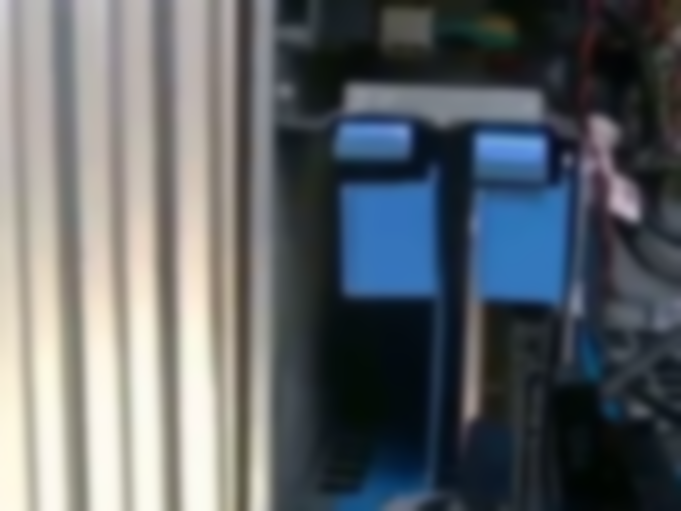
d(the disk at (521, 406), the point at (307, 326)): 60 mm.
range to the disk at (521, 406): 221 mm.
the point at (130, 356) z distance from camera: 394 mm.
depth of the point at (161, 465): 400 mm.
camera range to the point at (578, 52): 283 mm.
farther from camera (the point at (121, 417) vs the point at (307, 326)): The point at (121, 417).
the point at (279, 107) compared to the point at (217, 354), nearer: The point at (279, 107).
